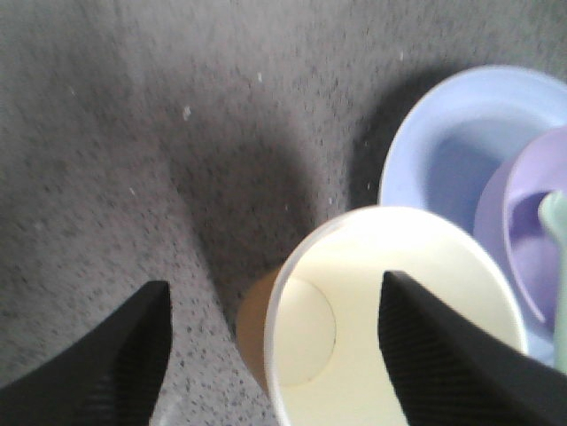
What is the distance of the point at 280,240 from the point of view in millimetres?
260

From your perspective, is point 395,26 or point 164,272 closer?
point 164,272

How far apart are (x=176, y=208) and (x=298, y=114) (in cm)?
9.8

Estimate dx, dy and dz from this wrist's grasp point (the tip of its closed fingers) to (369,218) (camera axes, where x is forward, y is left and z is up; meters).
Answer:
(0.027, -0.032, 0.022)

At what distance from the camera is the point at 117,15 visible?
0.27 metres

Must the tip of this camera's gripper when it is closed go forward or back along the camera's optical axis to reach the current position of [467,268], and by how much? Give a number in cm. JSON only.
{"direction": "forward", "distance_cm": 4.1}

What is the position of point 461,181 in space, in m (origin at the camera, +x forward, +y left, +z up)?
(0.288, -0.122, 0.008)

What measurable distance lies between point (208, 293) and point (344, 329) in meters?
0.08

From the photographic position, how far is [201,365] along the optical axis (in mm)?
233

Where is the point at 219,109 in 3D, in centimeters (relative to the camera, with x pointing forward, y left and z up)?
(27.3, 3.4, 5.2)

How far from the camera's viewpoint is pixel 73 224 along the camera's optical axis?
9.30 inches

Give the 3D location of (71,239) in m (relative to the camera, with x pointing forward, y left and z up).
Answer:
(0.234, 0.108, -0.024)

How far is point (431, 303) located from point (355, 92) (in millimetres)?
220

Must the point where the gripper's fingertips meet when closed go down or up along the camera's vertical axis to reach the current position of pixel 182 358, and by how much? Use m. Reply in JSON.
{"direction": "down", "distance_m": 0.057}

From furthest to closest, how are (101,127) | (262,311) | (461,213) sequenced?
(461,213) → (101,127) → (262,311)

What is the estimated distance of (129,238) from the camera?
0.791 ft

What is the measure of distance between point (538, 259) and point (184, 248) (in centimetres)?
22.3

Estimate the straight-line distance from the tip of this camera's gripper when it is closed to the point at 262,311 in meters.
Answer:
0.07

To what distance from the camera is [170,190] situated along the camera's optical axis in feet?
0.83

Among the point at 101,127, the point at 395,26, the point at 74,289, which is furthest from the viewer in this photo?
the point at 395,26

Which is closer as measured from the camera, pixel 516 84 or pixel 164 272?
pixel 164 272

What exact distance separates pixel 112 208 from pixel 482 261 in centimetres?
18.5

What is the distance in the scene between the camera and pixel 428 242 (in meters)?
0.16

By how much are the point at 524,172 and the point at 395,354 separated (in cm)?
22.7

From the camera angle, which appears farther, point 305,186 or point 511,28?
point 511,28

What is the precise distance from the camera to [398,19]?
0.32 meters

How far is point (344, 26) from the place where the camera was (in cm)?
31.0
